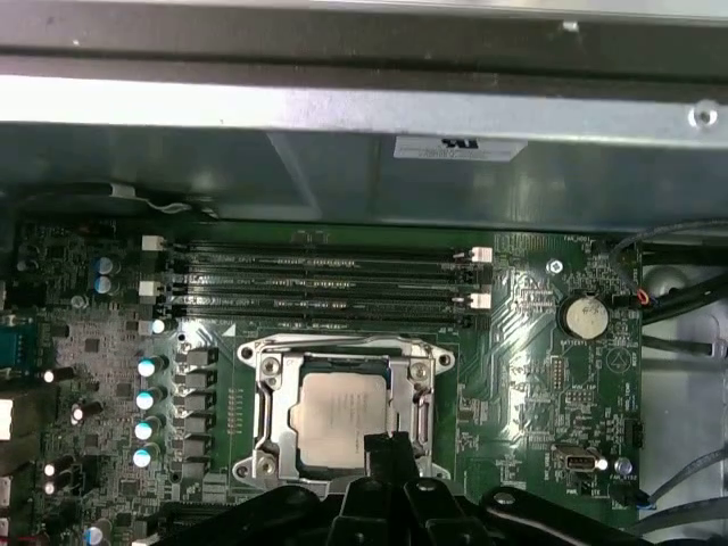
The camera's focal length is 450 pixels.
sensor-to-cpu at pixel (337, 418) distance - 206 mm.
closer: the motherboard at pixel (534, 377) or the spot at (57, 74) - The spot at (57, 74).
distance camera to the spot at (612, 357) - 217 mm.
